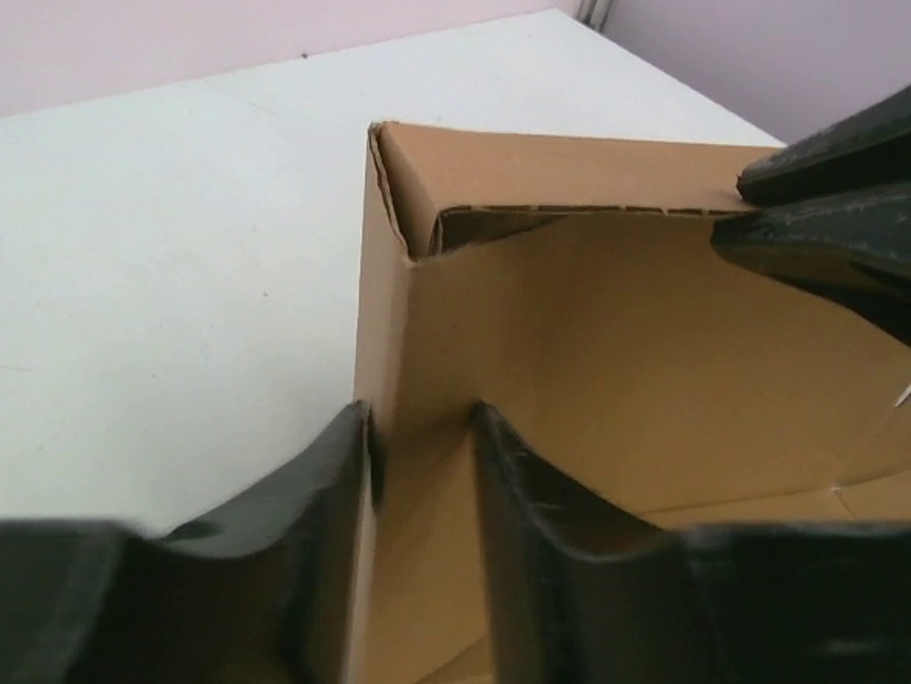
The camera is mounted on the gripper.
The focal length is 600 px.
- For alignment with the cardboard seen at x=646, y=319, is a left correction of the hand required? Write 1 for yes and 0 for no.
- 0
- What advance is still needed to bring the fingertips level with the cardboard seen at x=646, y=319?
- 0.035 m.
